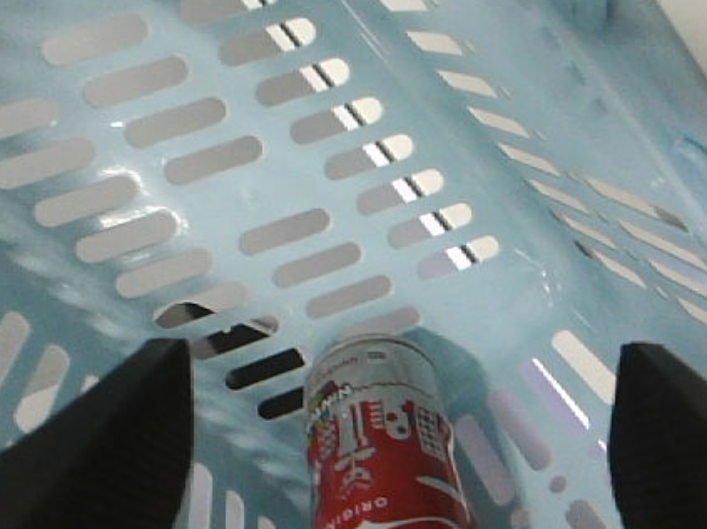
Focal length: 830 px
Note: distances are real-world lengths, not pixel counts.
[INFO] the spot at pixel <286, 271> → the spot at pixel <218, 57> length: 8.9 cm
[INFO] sensor-to-spot at pixel <637, 187> distance: 17.9 cm
[INFO] the spot at pixel <393, 444> depth (from camera): 28.9 cm
[INFO] range to the spot at pixel <266, 77>: 31.3 cm
[INFO] point-to-point distance the spot at pixel <637, 187>–the spot at pixel <393, 444>: 14.4 cm
